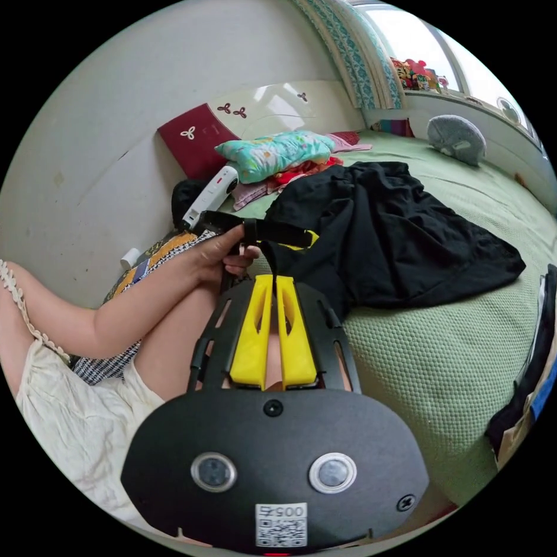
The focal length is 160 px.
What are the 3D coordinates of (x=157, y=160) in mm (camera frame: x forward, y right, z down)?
(575, -616, -604)

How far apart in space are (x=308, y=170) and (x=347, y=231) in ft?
1.598

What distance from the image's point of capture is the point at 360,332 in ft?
0.665

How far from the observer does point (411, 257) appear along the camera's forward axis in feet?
0.695

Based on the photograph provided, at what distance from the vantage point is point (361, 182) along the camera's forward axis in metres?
0.294

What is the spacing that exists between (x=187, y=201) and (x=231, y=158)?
0.247 meters

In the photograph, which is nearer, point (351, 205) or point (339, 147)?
point (351, 205)

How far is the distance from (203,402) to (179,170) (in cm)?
99.1

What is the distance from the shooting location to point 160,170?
24.04 inches

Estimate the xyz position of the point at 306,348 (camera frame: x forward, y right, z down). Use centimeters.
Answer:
(6.9, 1.2, 3.1)

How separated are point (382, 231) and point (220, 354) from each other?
301 mm

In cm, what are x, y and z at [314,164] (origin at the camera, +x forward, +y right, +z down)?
(58.0, 14.6, -47.1)

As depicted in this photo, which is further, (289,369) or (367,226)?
(367,226)

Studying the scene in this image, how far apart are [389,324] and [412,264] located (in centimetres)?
10.3

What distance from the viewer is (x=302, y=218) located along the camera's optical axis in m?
0.354

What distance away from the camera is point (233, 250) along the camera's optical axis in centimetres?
23.3

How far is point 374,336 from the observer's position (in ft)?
0.617

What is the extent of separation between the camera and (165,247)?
0.614 metres

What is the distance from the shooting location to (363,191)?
0.954ft

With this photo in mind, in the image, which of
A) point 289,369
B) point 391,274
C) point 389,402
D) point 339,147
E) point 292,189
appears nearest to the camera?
point 289,369

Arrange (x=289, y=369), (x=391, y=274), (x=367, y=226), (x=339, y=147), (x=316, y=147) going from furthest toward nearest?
(x=339, y=147), (x=316, y=147), (x=367, y=226), (x=391, y=274), (x=289, y=369)

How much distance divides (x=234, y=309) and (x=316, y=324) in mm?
44

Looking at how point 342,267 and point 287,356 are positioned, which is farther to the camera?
point 342,267
